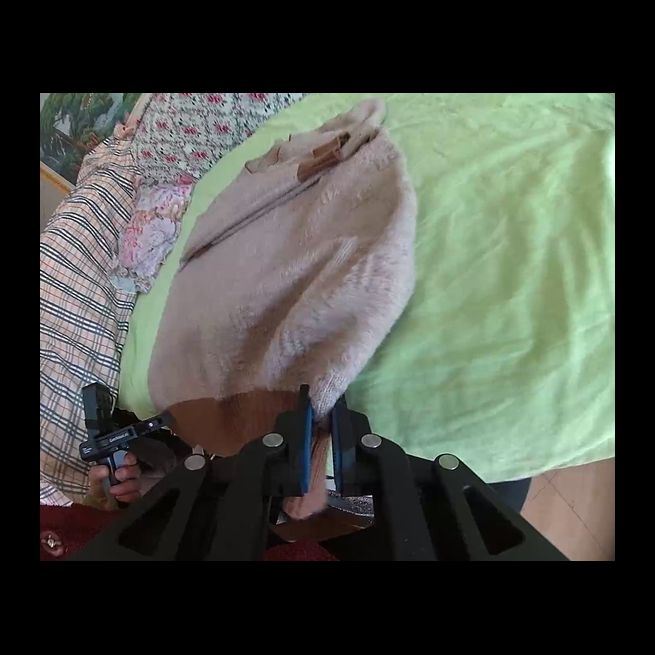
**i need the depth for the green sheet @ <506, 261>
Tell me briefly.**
92mm from the camera.

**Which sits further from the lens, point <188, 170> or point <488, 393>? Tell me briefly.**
Looks like point <188, 170>.

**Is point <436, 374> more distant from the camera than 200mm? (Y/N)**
N

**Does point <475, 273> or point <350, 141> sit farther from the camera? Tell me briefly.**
Point <350, 141>, I'd say.

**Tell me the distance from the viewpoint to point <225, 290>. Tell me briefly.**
Close to 294mm.

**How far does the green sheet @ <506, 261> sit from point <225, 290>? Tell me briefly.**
I get 292mm.

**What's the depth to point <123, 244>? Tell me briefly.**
That's 618mm.

